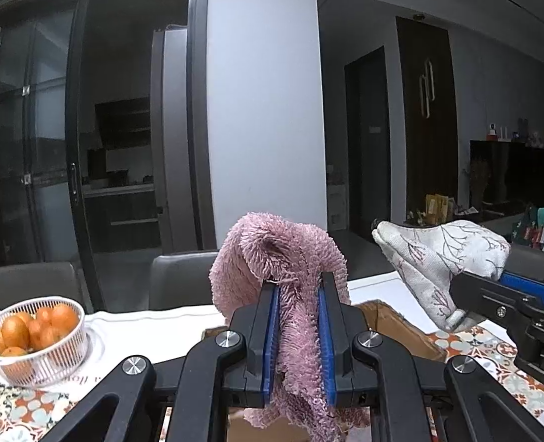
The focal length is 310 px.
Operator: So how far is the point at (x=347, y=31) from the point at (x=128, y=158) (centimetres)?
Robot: 289.1 cm
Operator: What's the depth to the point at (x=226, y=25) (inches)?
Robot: 51.1 in
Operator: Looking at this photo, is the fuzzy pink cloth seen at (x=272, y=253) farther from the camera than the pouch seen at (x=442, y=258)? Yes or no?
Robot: No
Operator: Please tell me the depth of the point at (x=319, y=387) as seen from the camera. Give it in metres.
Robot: 0.092 m
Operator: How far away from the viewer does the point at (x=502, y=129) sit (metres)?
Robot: 2.613 m
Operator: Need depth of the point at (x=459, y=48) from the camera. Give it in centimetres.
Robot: 236.8 cm
